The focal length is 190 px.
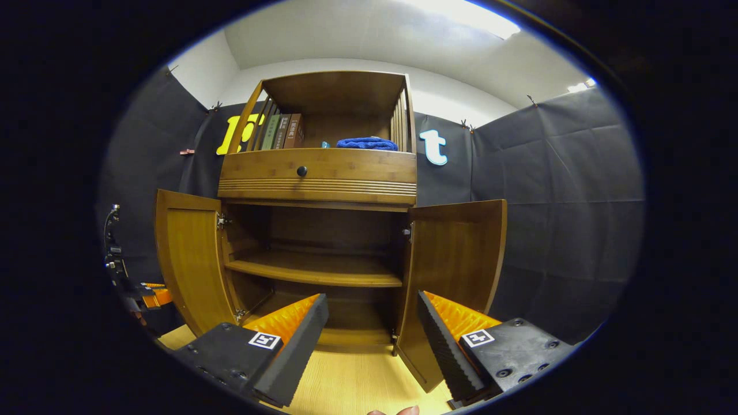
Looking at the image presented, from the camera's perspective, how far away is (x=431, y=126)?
1.215 metres

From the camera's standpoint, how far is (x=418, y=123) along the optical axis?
1192mm

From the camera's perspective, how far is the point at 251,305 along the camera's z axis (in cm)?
52.7

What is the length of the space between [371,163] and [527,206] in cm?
89.2

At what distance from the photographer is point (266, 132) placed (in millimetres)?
611

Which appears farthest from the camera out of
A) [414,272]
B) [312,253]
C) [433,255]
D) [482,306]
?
[312,253]

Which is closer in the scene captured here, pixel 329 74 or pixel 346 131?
pixel 329 74

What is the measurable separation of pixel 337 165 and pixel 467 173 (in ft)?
3.762

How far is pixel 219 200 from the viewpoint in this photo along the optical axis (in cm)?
40.1

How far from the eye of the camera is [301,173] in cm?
41.3

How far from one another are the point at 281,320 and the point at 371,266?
0.589m

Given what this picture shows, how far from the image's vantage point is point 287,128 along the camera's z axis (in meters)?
0.653

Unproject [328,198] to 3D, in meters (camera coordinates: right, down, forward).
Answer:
(-0.099, -0.036, 0.431)

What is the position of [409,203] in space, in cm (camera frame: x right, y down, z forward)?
(9.8, -2.3, 45.6)

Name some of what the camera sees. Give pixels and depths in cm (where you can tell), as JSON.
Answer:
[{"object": "wooden shoe cabinet", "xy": [317, 172], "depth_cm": 43.6}, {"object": "wooden floor", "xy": [357, 380]}, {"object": "blue cloth", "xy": [366, 143], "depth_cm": 55.6}]

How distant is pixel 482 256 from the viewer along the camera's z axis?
207mm

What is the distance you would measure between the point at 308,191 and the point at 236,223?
12.99 inches

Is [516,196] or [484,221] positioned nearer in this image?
[484,221]
